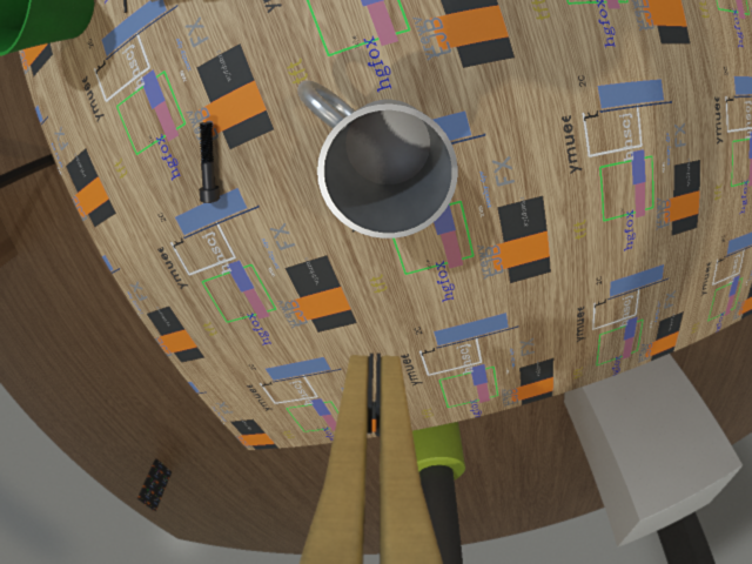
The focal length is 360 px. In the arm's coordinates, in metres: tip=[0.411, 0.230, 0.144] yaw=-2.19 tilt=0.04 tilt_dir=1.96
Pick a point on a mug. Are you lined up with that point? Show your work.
Mug: at (382, 163)
Where the gripper would land: (384, 178)
Offset right in the picture ≈ -0.001 m
Offset up in the picture ≈ 0.012 m
Picture right, in the arm's axes = (cos(yaw), sin(yaw)) = (cos(-2.19), sin(-2.19)) = (-0.580, -0.814)
Picture up, in the arm's axes = (-sin(yaw), cos(yaw)) = (0.814, -0.580)
Move = offset right * picture right + offset up * picture up = -0.001 * (-0.580, -0.814) + 0.012 * (0.814, -0.580) = (0.010, -0.006) m
Target = tip + move = (0.411, 0.230) + (0.010, -0.006) = (0.421, 0.224) m
Length of the move = sqrt(0.010^2 + (-0.006)^2) = 0.012 m
Lined up (within 0.02 m)? 0.012 < 0.02, so yes
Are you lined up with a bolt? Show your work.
Bolt: at (207, 166)
Where the gripper would land: (384, 178)
Offset right in the picture ≈ -0.148 m
Offset up in the picture ≈ 0.016 m
Picture right, in the arm's axes = (cos(yaw), sin(yaw)) = (cos(-2.19), sin(-2.19)) = (-0.580, -0.814)
Picture up, in the arm's axes = (-sin(yaw), cos(yaw)) = (0.814, -0.580)
Move = offset right * picture right + offset up * picture up = -0.148 * (-0.580, -0.814) + 0.016 * (0.814, -0.580) = (0.099, 0.111) m
Target = tip + move = (0.411, 0.230) + (0.099, 0.111) = (0.510, 0.341) m
Length of the move = sqrt(0.099^2 + 0.111^2) = 0.149 m
Lined up (within 0.02 m)? 0.149 >= 0.02, so no
